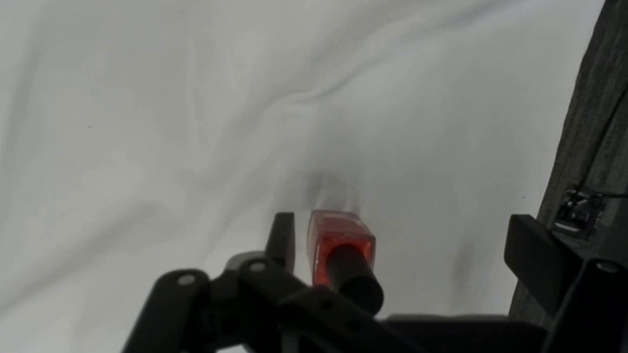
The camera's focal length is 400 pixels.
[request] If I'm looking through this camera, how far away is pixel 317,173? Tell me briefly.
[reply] About 21.6 centimetres.
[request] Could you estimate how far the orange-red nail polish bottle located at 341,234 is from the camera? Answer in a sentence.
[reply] It's about 18.1 centimetres away.
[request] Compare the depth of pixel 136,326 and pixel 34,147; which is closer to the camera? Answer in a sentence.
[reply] Pixel 136,326 is the nearer one.
